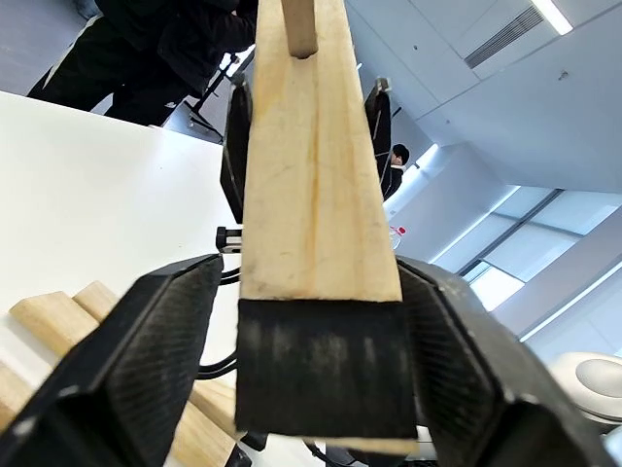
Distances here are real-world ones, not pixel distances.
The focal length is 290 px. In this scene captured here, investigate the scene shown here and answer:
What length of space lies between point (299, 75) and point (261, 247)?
7.0 cm

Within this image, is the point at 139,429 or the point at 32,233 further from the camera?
the point at 32,233

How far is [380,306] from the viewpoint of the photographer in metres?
0.070

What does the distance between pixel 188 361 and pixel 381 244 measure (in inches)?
2.38

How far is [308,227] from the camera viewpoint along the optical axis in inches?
3.21

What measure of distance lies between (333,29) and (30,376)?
1.000 feet

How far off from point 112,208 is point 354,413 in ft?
1.629

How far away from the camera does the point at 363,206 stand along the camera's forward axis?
0.273 feet

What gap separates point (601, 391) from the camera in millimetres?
226

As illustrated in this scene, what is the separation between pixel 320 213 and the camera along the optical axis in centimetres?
8.3

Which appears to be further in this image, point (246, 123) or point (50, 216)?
point (50, 216)

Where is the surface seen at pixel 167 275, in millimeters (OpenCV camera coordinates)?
(-36, 7, 75)

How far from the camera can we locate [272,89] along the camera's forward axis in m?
0.106

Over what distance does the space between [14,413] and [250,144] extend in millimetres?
225

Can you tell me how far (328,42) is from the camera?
11.6 cm

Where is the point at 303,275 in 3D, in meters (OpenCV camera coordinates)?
(-0.002, 0.007, 0.075)

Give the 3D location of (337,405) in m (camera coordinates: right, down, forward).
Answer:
(0.006, 0.034, 0.064)

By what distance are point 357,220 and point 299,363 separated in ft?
0.131

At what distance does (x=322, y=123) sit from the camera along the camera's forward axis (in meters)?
0.099

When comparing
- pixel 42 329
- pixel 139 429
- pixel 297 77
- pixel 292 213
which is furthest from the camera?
pixel 42 329

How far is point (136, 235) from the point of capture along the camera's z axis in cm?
43.9

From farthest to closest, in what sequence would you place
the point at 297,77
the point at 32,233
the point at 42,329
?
the point at 32,233, the point at 42,329, the point at 297,77
